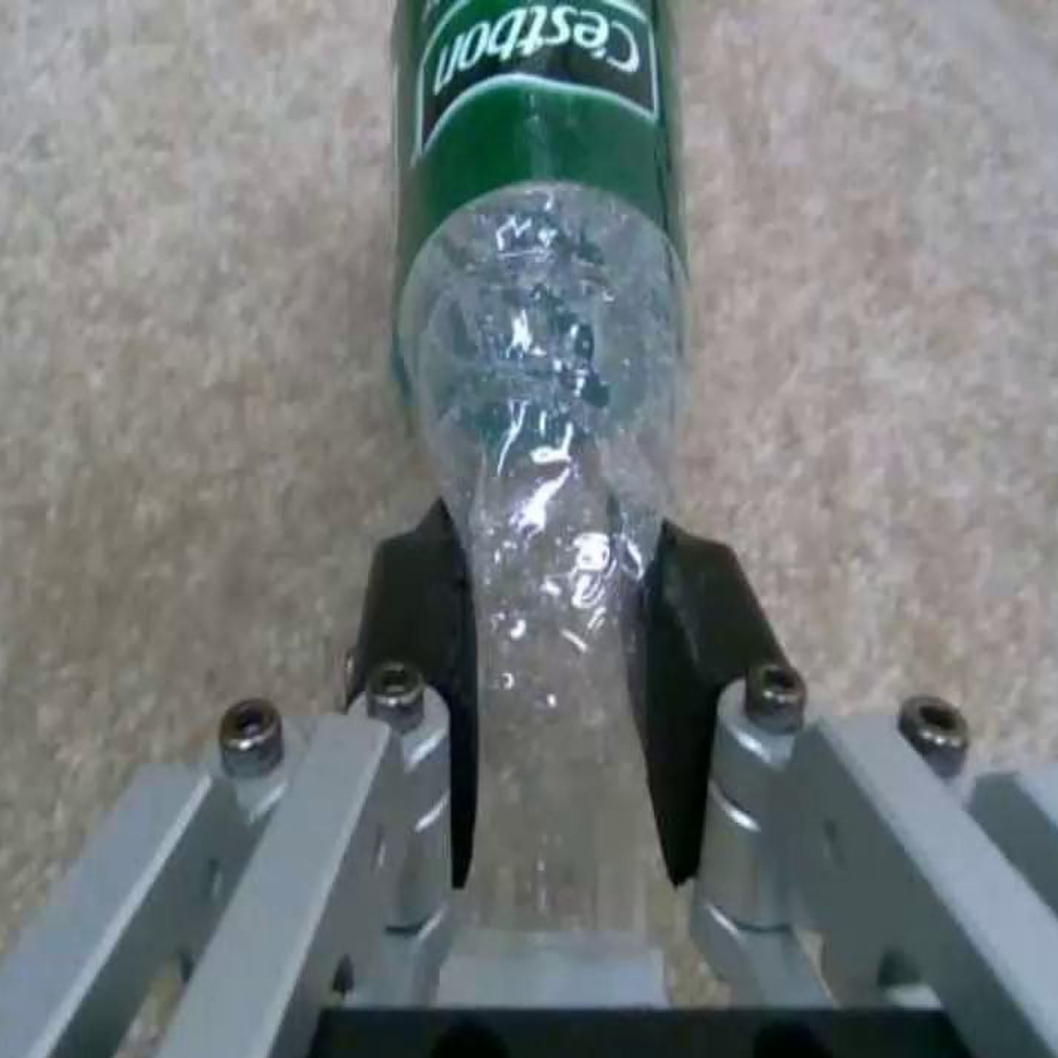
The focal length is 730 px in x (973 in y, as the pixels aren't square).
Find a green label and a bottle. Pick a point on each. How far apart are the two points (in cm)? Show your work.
Green label: pixel (517, 91), depth ≈ 11.2 cm
Bottle: pixel (537, 344), depth ≈ 10.8 cm
Gap in the image plane ≈ 3.0 cm
Depth gap = 11.2 - 10.8 = 0.4 cm
Distance = √(gap in the image plane² + depth gap²) = √(3.0² + 0.4²) = 3.0 cm
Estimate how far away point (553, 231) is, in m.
0.11
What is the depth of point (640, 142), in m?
0.11
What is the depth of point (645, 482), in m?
0.11
